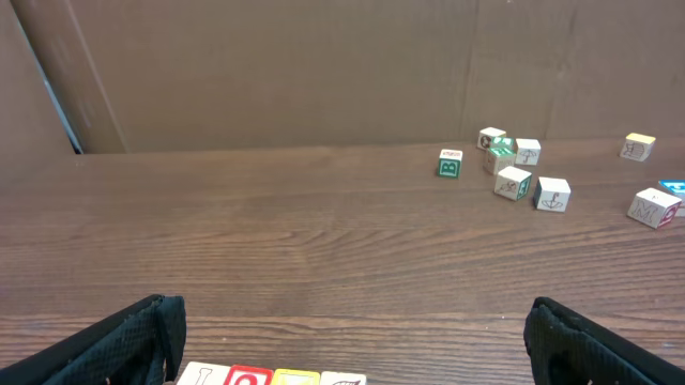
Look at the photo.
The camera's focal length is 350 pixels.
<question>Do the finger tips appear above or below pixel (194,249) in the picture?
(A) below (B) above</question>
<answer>A</answer>
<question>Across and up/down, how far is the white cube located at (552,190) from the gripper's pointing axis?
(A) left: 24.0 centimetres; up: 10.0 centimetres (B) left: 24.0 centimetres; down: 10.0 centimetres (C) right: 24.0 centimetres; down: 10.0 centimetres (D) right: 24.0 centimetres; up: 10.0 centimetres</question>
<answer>C</answer>
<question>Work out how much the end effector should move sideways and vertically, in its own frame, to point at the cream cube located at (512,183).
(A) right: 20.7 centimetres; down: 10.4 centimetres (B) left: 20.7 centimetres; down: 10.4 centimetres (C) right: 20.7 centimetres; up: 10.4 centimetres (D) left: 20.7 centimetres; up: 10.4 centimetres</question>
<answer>A</answer>
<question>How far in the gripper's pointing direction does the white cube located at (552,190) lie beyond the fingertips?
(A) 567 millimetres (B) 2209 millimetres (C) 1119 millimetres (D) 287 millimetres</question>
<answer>D</answer>
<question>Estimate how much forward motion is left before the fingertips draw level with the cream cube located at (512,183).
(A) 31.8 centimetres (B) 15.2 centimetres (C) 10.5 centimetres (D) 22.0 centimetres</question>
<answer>A</answer>
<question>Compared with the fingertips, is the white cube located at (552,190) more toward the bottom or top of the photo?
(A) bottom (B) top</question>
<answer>B</answer>
